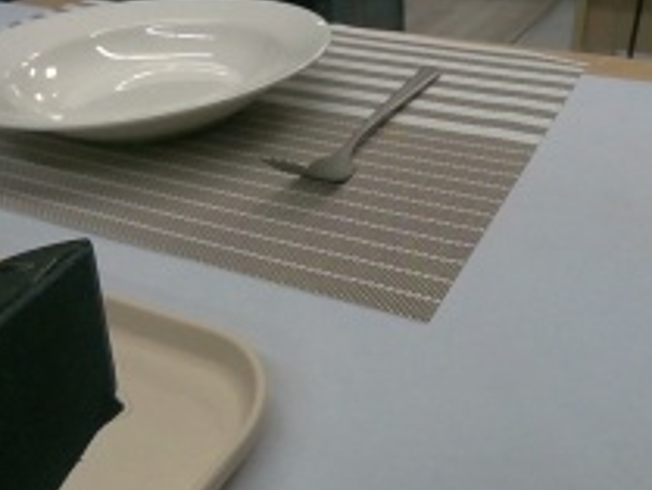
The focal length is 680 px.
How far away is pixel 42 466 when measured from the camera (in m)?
0.076

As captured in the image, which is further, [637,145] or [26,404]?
[637,145]

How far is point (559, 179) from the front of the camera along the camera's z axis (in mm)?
312

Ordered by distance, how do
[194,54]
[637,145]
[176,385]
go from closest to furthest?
1. [176,385]
2. [637,145]
3. [194,54]

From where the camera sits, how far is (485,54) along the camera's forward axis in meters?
0.465

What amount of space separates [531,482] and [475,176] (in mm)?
176

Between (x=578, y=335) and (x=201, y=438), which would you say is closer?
(x=201, y=438)

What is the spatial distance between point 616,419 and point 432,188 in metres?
0.150

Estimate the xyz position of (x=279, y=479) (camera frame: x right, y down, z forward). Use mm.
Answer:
(-13, 65, 189)

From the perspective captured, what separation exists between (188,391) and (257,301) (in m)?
0.051

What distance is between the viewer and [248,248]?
0.286 metres

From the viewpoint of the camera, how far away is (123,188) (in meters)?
0.339

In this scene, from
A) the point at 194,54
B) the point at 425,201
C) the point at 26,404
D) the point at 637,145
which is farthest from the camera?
the point at 194,54

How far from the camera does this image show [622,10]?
139.8cm

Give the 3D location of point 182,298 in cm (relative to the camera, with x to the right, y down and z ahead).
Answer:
(-5.3, 2.0, 26.2)

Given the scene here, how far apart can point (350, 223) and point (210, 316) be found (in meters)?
0.078

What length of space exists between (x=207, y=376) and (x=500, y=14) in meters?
2.986

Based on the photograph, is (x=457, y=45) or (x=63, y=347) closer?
(x=63, y=347)

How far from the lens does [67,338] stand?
8.1 centimetres

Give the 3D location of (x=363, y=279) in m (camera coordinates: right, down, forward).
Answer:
(0.015, 0.013, 0.261)

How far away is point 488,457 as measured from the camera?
18.6 cm

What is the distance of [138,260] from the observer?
0.286 metres

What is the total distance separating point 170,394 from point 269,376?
0.103 feet
